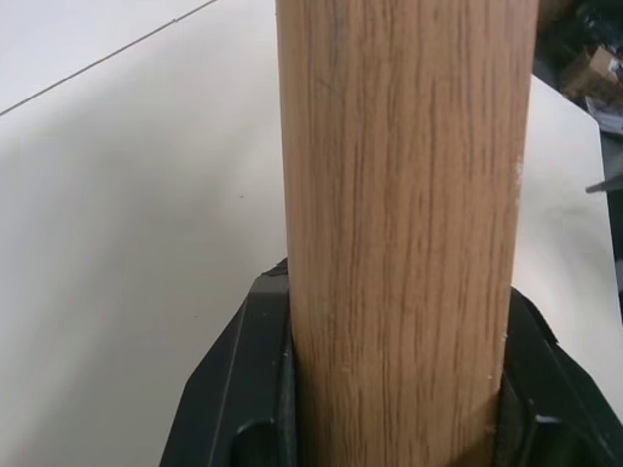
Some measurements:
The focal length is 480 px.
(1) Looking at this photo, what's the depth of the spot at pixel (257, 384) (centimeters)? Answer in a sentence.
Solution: In this image, the depth of the spot at pixel (257, 384) is roughly 6.1 centimeters.
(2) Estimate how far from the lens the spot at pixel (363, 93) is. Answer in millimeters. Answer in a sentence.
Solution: Relative to the camera, the spot at pixel (363, 93) sits at a depth of 57 millimeters.
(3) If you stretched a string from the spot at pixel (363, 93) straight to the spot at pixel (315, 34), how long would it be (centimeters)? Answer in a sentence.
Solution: Between the spot at pixel (363, 93) and the spot at pixel (315, 34), the distance is 1.0 centimeters.
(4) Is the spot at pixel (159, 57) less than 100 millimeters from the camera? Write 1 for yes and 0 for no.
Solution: 0
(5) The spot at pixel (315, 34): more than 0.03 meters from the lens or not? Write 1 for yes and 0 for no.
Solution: 1
